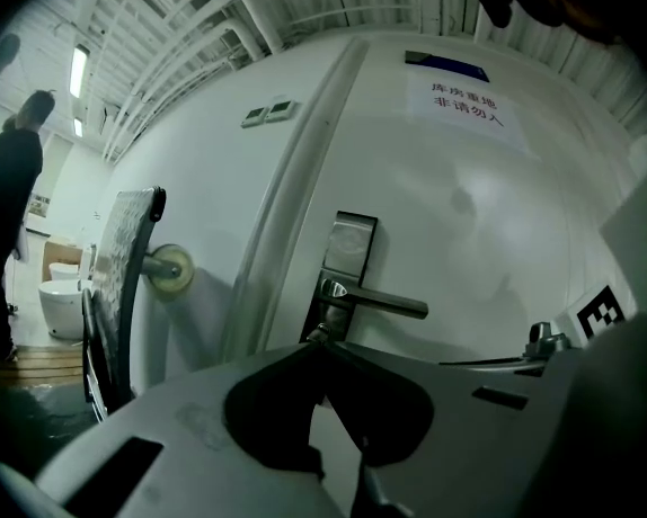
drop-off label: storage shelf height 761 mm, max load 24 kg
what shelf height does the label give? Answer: 761 mm
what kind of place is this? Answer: indoors, white walls with exposed ceiling pipes
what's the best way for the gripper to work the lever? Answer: hook the jaws over the free end of the lever and press down gently, without yanking it.
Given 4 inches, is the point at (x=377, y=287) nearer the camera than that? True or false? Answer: False.
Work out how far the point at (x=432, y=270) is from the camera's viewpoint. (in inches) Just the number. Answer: 9.3
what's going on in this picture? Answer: a gripper is reaching toward a metal handle on a closed white door with a printed chinese sign, while a person stands off to the left near a white toilet.
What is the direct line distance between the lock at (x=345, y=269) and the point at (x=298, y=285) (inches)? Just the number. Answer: 3.3
